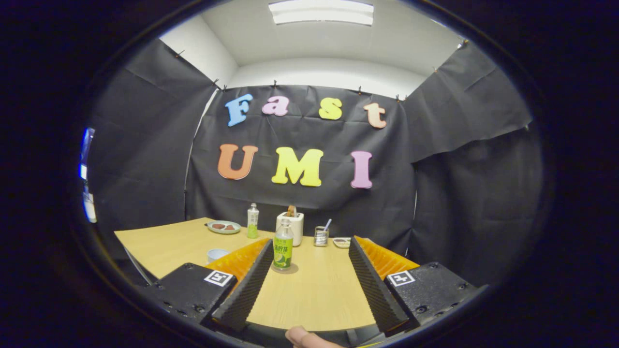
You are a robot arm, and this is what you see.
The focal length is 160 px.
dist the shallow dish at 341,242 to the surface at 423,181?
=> about 29.9 in
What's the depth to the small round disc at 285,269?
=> about 16.8 in
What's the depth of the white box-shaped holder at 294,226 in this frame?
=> about 27.4 in
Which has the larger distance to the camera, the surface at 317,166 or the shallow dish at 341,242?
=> the surface at 317,166
